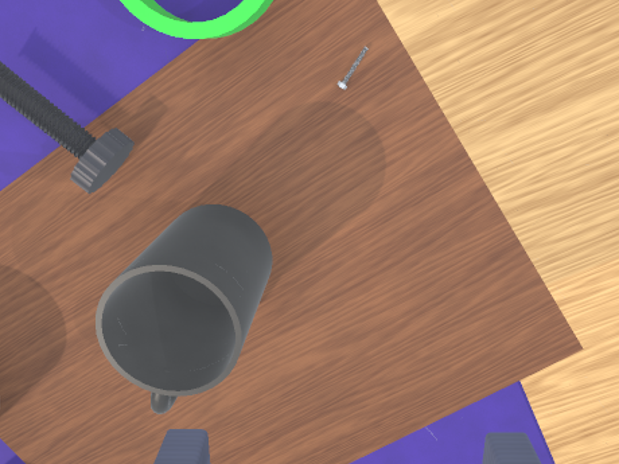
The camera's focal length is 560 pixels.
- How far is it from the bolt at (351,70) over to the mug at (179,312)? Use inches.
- roughly 6.8 in
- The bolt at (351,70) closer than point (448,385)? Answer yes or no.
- yes
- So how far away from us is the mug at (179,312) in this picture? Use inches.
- roughly 13.3 in
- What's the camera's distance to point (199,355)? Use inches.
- roughly 11.9 in
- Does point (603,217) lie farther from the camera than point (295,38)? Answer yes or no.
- yes
